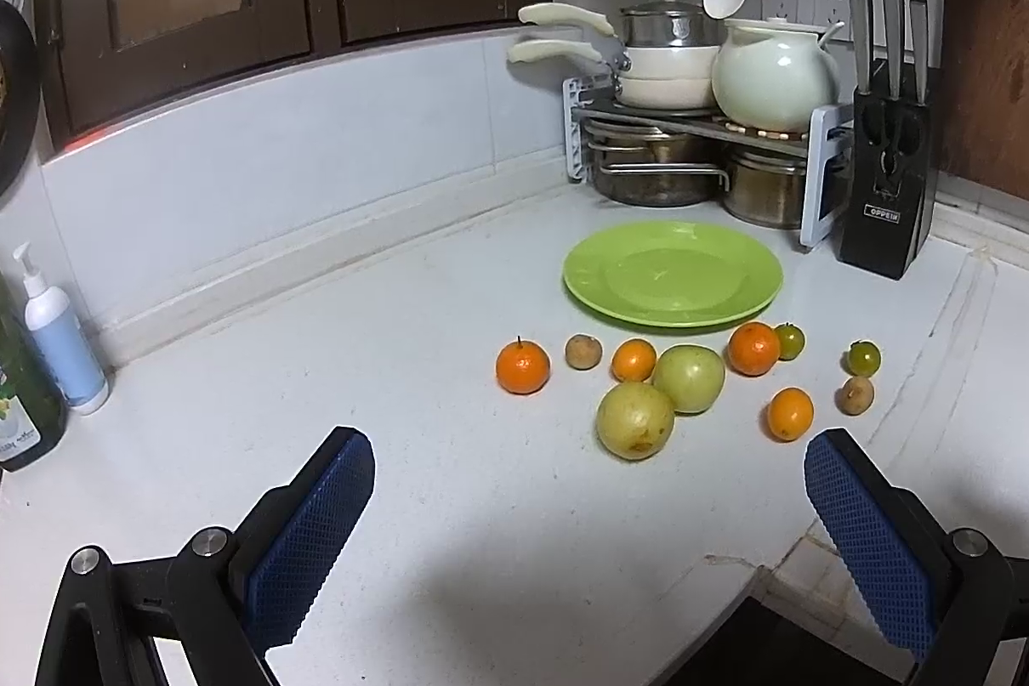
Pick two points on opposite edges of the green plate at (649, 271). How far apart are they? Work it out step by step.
Physical size ~ 21.9 cm
Edges: (563, 274), (782, 274)
Apparent size = 782 - 563 = 219 px
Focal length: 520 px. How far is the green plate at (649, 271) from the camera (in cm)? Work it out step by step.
Distance from the camera = focal length * physical size / apparent size = 520 * 21.9 / 219 = 52.0 cm
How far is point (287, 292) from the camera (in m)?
0.54
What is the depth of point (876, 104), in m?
0.44
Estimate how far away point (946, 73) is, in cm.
50.1
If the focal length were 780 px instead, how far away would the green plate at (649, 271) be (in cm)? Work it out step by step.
Distance from the camera = focal length * physical size / apparent size = 780 * 21.9 / 219 = 78.0 cm
